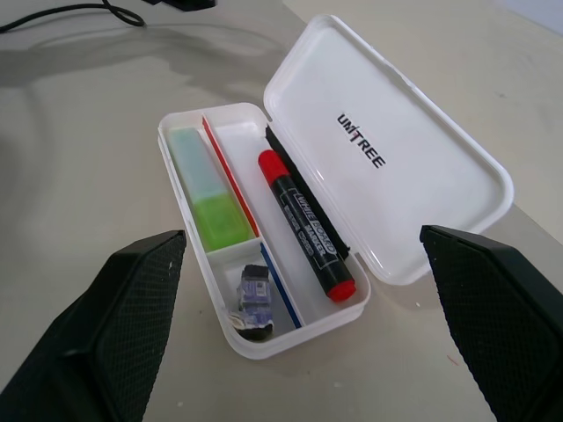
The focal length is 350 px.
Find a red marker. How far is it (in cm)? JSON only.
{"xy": [332, 274], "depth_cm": 20.2}
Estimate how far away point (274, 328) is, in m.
0.198
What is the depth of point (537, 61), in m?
0.452
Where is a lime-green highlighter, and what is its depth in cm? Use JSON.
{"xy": [222, 223], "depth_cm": 22.8}
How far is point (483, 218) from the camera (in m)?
0.169
